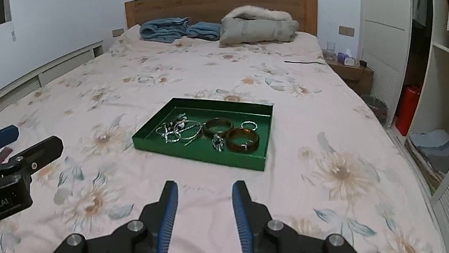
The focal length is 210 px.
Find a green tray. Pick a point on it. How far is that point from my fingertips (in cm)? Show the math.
Where the fingertips would meet: pixel (207, 188), depth ~ 12.9 cm
Green tray: pixel (201, 111), depth ~ 59.2 cm
Ahead = object depth - fingertip depth = 59.2 - 12.9 = 46.3 cm
Right of the fingertips ~ -1.3 cm
Down from the fingertips ~ -9.2 cm
Total distance = sqrt(ahead**2 + right**2 + down**2) = sqrt(46.3**2 + (-1.3)**2 + (-9.2)**2) = 47.2 cm
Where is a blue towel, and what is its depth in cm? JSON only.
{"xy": [160, 30], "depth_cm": 151.0}
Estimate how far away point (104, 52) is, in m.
2.173
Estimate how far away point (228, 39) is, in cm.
130.0
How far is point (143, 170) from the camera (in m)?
0.403
